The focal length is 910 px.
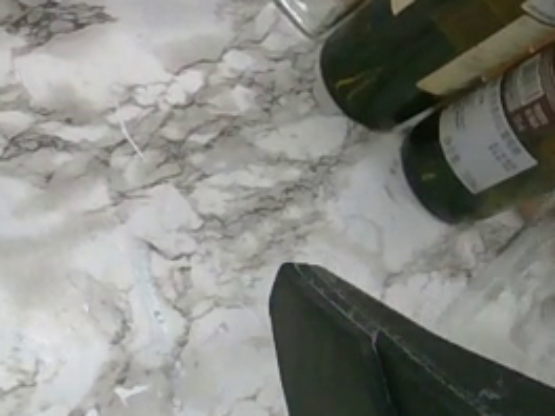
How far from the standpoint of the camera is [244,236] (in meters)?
0.504

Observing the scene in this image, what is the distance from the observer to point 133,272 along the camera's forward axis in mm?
452

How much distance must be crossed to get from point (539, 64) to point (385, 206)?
0.120 m

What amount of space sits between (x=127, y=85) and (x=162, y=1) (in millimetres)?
69

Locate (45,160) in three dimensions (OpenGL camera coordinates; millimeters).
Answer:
(-116, 23, -444)

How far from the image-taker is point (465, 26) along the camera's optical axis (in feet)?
1.699

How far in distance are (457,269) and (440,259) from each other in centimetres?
1.3

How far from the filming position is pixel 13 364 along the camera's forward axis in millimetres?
395

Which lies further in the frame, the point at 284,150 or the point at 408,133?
the point at 408,133

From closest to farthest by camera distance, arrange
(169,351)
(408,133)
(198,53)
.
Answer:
(169,351), (198,53), (408,133)

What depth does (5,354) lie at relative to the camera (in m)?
0.395

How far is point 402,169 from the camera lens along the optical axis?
23.71 inches

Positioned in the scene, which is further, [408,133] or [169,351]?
[408,133]

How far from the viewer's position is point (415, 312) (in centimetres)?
56.2

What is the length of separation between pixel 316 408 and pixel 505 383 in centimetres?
3.7

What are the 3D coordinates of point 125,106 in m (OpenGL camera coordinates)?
(-0.083, 0.055, -0.487)

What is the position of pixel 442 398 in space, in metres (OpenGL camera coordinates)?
(0.015, -0.019, -0.097)

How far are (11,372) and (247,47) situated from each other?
258 mm

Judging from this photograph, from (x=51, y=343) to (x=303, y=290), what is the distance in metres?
0.295

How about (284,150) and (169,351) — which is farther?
(284,150)

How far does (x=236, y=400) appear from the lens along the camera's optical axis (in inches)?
18.24

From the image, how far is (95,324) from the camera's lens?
16.88 inches

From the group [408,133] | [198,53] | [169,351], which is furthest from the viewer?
[408,133]
